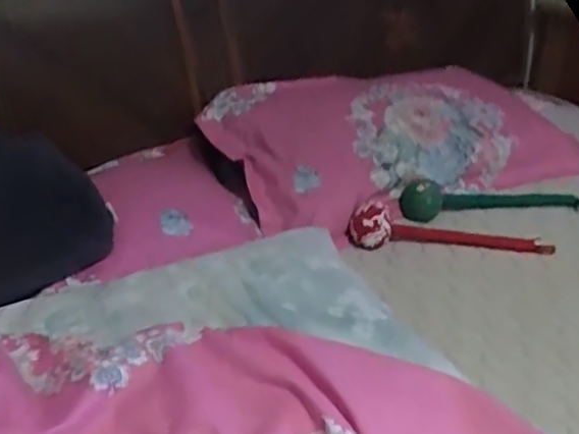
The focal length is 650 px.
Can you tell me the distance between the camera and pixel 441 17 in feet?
5.347

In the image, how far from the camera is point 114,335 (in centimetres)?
86.0

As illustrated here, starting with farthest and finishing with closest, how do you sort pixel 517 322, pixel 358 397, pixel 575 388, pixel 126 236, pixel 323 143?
pixel 323 143
pixel 126 236
pixel 517 322
pixel 575 388
pixel 358 397

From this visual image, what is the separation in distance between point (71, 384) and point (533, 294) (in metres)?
0.680

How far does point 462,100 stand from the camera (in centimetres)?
127.2

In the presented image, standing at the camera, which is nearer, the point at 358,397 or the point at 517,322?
the point at 358,397

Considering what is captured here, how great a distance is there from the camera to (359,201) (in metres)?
1.146

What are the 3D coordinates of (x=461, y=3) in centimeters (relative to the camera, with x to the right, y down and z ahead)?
(42.0, -52.3, 161.6)

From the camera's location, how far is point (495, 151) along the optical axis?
1.252 m

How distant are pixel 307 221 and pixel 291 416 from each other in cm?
50.2

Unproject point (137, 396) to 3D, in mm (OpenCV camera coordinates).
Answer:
(-164, 194, 697)

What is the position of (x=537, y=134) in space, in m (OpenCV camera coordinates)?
(0.481, -0.159, 1.289)

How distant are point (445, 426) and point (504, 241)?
478 millimetres

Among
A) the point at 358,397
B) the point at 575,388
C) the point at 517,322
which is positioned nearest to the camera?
the point at 358,397

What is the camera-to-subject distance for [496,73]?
172.3 cm

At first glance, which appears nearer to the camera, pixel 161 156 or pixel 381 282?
pixel 381 282

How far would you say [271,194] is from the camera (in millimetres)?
1156

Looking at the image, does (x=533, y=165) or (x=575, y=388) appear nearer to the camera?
(x=575, y=388)

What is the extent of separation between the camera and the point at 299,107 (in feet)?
4.214

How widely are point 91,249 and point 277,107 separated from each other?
1.473 ft

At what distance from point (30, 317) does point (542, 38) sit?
1.526m

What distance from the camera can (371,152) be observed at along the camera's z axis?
3.884ft

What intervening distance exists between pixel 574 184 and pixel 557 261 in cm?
24.6
